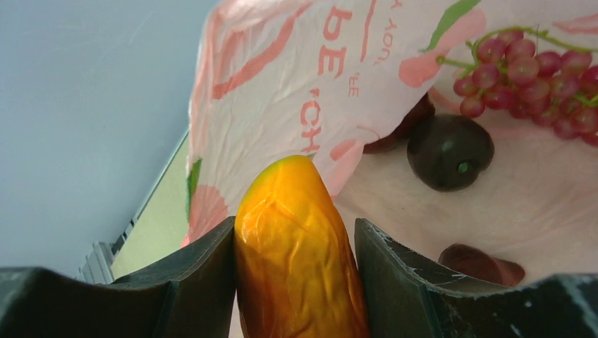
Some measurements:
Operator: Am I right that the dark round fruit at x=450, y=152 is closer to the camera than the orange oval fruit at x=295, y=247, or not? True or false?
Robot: false
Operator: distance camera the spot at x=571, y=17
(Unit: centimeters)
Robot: 25.2 centimeters
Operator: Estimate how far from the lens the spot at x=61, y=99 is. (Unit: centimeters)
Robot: 44.4 centimeters
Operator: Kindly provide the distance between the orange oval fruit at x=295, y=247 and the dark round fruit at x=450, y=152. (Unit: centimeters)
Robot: 17.3 centimeters
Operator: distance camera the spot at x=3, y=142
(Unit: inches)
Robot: 16.8 inches
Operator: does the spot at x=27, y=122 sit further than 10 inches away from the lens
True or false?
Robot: true
